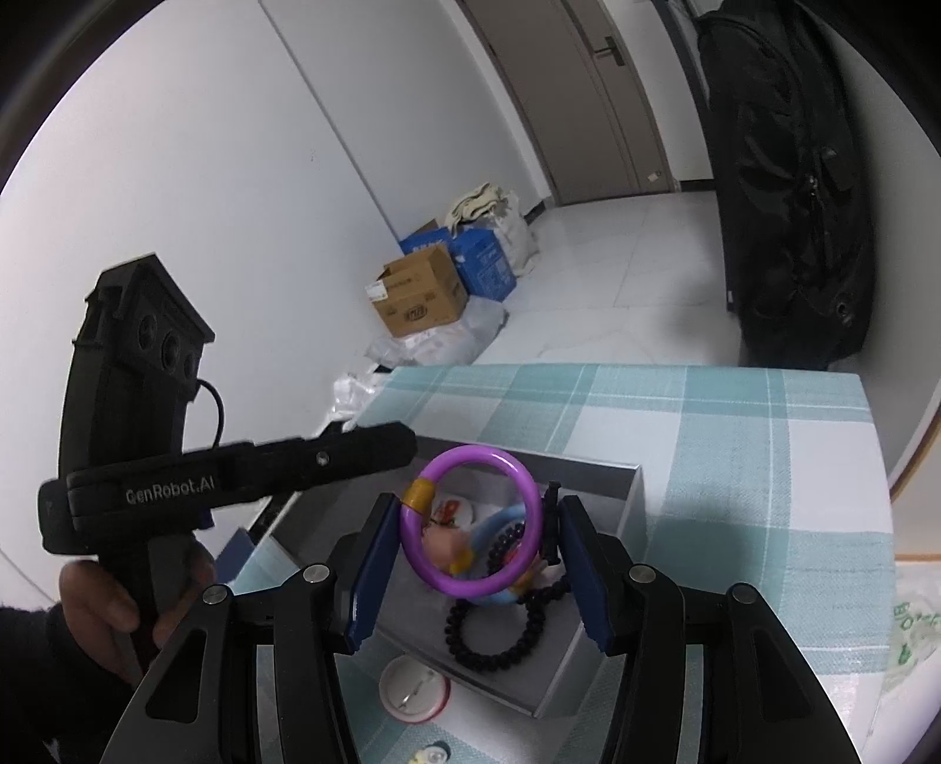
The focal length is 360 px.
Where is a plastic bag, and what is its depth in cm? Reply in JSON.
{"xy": [456, 343], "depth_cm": 109.2}
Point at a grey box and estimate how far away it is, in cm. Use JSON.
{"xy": [403, 616], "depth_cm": 17.8}
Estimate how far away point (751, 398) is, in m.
0.184
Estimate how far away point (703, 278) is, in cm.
100.3
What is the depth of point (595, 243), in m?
1.508
